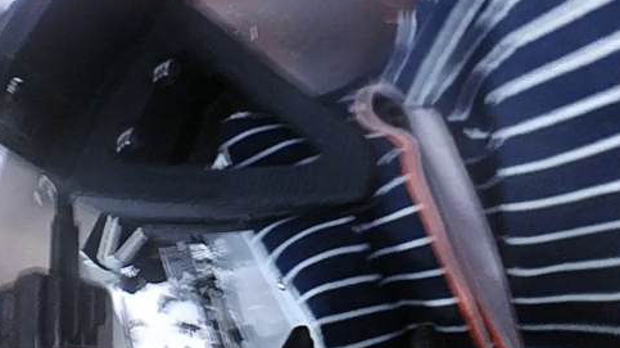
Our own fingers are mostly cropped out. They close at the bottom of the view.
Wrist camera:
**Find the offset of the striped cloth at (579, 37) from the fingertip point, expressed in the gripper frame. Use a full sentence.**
The fingertips will meet the striped cloth after a gripper-frame move of 0.037 m right, 0.071 m up and 0.005 m forward.

